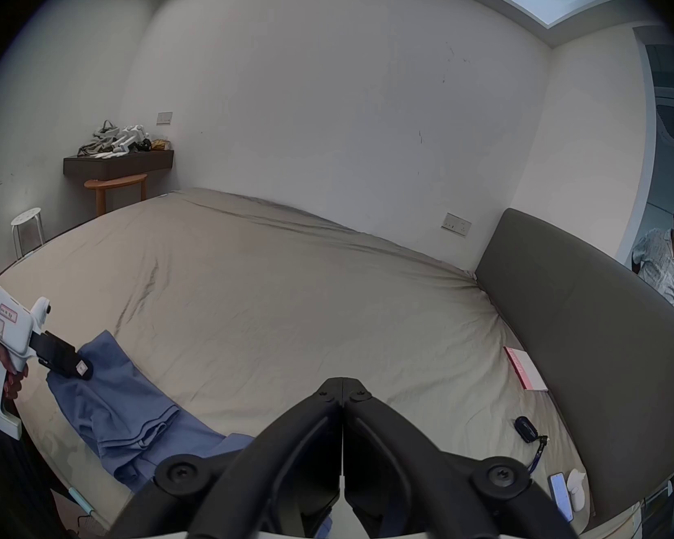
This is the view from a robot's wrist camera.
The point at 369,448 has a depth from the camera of 0.063 m.
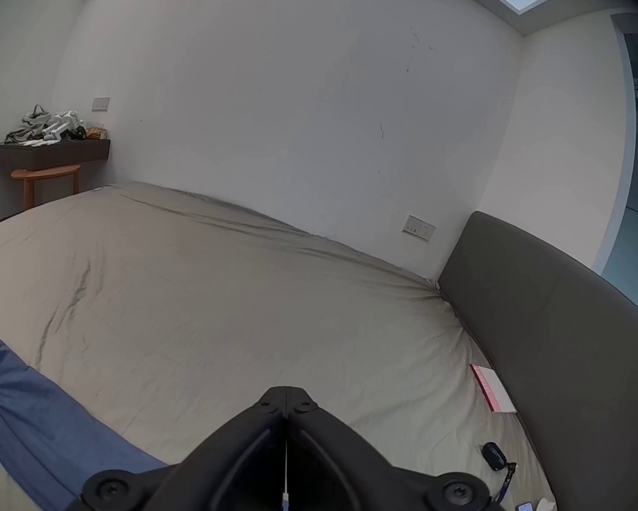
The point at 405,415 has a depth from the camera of 0.452 m.
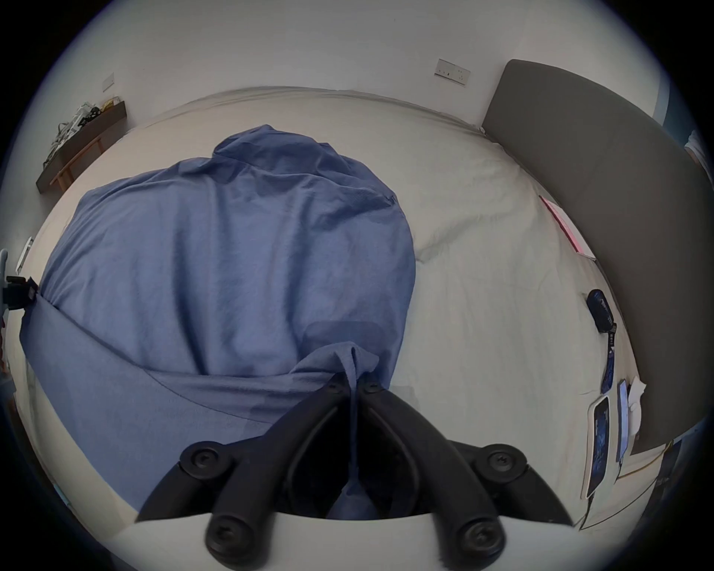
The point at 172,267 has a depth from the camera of 0.137 m.
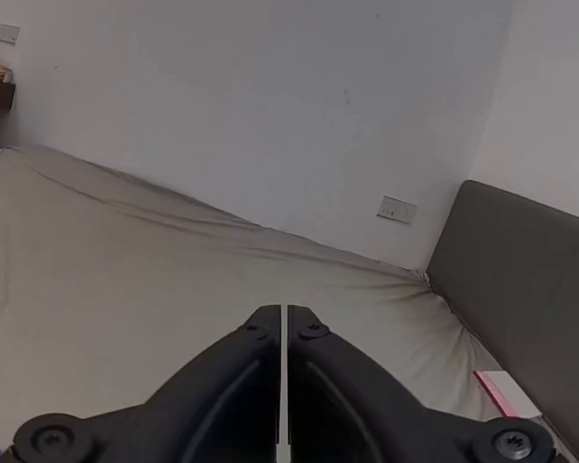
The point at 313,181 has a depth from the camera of 1.391 m.
